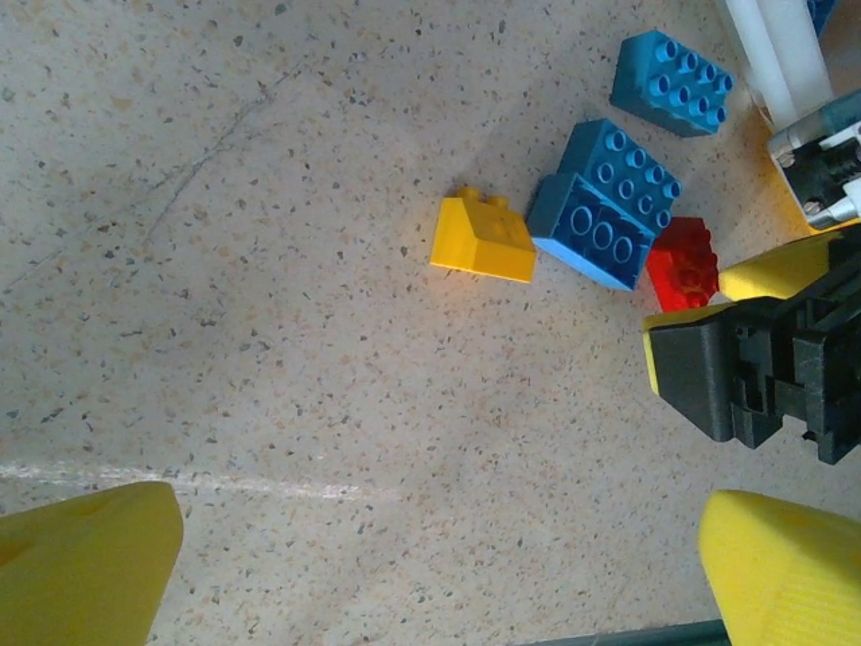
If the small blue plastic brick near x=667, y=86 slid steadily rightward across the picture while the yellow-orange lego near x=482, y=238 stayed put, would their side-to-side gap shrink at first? No
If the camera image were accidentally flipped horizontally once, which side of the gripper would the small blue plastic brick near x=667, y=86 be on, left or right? Left
